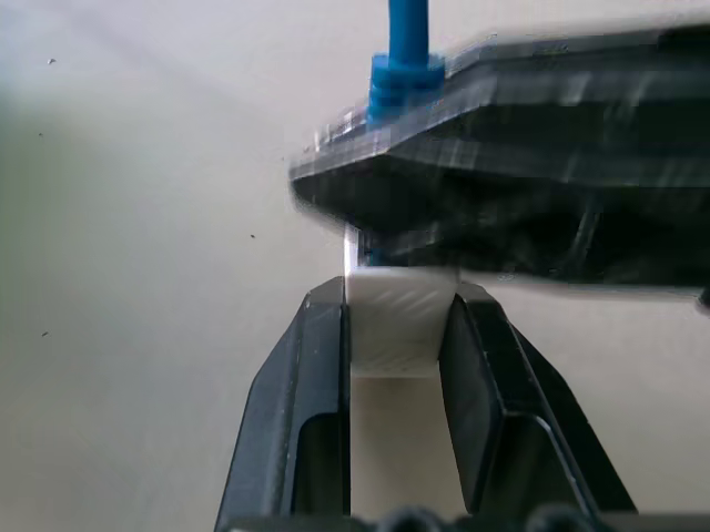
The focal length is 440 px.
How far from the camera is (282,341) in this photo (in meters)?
0.073

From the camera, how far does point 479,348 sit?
69 millimetres

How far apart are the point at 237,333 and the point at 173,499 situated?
0.120 feet

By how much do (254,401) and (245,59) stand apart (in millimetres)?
144

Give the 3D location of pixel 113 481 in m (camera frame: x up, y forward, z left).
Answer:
(-0.043, 0.087, 0.048)

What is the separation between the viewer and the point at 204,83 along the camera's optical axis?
157 mm

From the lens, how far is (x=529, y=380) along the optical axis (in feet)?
0.211

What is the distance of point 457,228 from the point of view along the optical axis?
6.0 cm

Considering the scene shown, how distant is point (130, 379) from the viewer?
0.318ft

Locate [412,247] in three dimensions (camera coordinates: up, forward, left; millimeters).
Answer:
(3, 64, -8)

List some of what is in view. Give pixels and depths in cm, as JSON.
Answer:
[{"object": "white coupler", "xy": [401, 323], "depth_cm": 8.5}]

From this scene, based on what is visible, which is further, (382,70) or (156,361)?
(156,361)

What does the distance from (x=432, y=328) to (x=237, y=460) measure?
0.044 meters

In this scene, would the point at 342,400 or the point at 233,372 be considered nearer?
the point at 342,400

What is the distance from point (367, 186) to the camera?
61mm

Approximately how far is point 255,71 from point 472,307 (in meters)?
0.128

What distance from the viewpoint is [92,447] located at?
0.089 m

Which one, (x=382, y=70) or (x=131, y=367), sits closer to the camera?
(x=382, y=70)
